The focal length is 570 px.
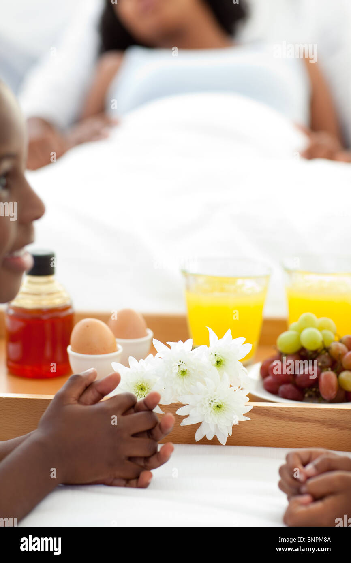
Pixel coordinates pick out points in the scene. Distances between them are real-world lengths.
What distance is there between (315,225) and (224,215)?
18 centimetres

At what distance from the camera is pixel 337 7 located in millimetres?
2266

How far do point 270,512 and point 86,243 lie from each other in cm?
71

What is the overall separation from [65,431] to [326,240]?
0.71 m

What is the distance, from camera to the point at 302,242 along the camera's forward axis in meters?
1.11

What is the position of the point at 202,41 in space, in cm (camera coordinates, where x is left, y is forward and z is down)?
(-11, 236, -99)

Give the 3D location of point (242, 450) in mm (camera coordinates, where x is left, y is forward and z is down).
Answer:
(-76, 653, 193)

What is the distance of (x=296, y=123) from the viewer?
204 cm

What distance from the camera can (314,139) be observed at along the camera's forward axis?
1.96 metres

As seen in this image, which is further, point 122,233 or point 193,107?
point 193,107

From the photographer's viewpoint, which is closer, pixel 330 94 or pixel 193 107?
pixel 193 107

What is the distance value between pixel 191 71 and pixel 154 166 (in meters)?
0.79

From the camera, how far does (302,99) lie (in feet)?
6.93

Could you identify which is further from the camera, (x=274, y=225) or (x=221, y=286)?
(x=274, y=225)

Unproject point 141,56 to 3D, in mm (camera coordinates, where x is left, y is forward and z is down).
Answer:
(132, 2232, -883)

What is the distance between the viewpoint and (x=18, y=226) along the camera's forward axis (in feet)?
1.62

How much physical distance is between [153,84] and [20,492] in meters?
1.76

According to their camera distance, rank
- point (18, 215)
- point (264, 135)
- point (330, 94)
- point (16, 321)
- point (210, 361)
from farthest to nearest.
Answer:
point (330, 94)
point (264, 135)
point (16, 321)
point (210, 361)
point (18, 215)

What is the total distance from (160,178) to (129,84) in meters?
0.96

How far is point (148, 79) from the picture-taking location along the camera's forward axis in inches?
80.3

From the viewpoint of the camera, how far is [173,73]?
2.01 metres

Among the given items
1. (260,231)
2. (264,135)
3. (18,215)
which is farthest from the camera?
(264,135)

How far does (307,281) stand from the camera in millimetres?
916
